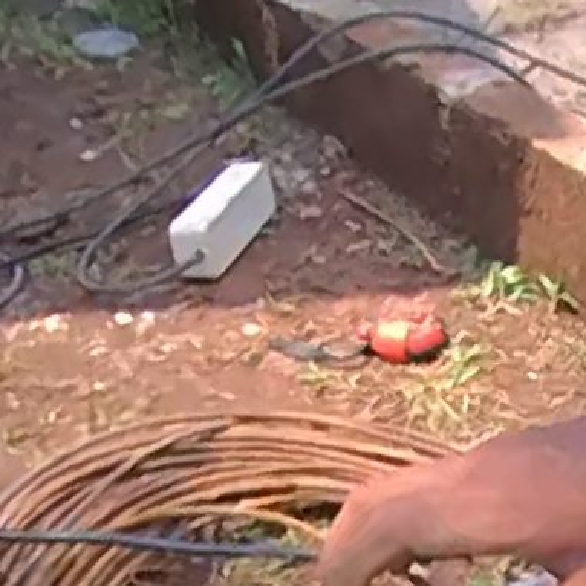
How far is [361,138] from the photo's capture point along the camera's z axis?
119.0 centimetres

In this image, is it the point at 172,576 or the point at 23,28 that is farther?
the point at 23,28

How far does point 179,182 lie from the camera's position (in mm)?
1155

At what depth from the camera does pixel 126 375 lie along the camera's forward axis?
870mm

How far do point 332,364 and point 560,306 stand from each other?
0.20m

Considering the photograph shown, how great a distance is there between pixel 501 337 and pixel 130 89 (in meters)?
0.78

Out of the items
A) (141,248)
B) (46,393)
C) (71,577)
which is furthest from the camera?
(141,248)

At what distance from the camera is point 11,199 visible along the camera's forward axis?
1.17m

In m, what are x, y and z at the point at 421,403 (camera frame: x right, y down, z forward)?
(0.096, 0.083, 0.808)

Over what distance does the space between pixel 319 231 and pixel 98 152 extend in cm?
33.3

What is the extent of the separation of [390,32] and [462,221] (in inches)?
10.41

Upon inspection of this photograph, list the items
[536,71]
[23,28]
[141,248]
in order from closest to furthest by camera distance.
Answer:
[141,248], [536,71], [23,28]

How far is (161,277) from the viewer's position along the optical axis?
3.295 ft

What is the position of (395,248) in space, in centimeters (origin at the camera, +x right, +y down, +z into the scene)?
(9.7, -4.2, 103.3)

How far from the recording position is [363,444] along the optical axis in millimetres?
760

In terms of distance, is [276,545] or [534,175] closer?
[276,545]

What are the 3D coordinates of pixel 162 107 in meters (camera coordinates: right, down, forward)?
(-0.168, -0.238, 1.409)

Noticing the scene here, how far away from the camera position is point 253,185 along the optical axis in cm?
108.3

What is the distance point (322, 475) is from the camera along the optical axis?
2.320 feet

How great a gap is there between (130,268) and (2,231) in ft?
0.54

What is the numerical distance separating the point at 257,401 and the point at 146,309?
194mm

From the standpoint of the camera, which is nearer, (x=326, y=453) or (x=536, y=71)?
(x=326, y=453)

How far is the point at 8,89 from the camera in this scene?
1.53 meters
